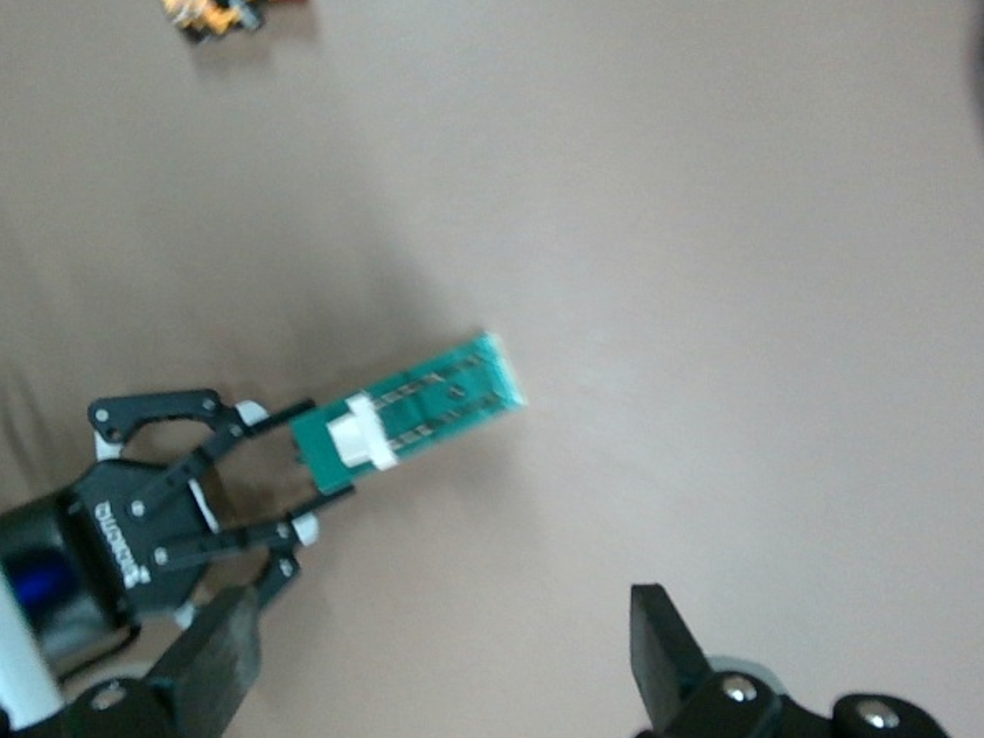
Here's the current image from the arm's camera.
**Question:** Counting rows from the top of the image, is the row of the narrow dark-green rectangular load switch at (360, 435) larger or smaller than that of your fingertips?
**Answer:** smaller

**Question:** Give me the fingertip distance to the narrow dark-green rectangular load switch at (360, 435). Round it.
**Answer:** approximately 18cm

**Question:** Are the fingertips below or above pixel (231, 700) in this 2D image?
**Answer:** above

